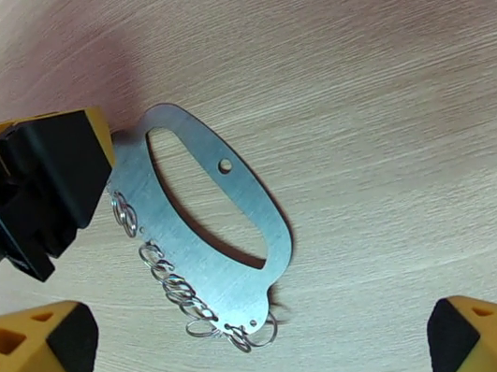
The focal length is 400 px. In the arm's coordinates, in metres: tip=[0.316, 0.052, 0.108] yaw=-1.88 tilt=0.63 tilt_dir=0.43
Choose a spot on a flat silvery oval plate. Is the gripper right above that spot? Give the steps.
Flat silvery oval plate: at (241, 179)
Spot straight below the gripper: (357, 232)
Gap right in the image ≈ -0.062 m
Gap up in the image ≈ 0.023 m
Image right, in the arm's axes = (cos(yaw), sin(yaw)) = (cos(-1.88), sin(-1.88)) = (-0.304, -0.953)
Image up, in the arm's axes = (-sin(yaw), cos(yaw)) = (0.953, -0.304)
Move = gap right × image right + gap up × image up = -0.062 × (-0.304, -0.953) + 0.023 × (0.953, -0.304) = (0.041, 0.052) m
Target = tip + move = (0.316, 0.052) + (0.041, 0.052) = (0.357, 0.104) m
Length of the move = √(0.041² + 0.052²) = 0.066 m
Lined up (within 0.02 m)? 0.066 ≥ 0.02, so no
